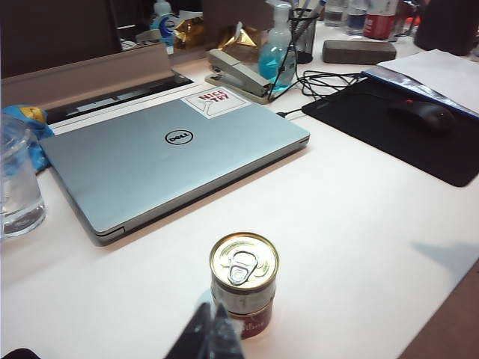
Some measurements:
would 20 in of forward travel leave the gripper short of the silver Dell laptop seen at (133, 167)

no

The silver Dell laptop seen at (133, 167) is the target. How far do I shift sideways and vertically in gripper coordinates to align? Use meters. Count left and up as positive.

(+0.135, -0.114)

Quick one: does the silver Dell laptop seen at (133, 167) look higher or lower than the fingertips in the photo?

higher

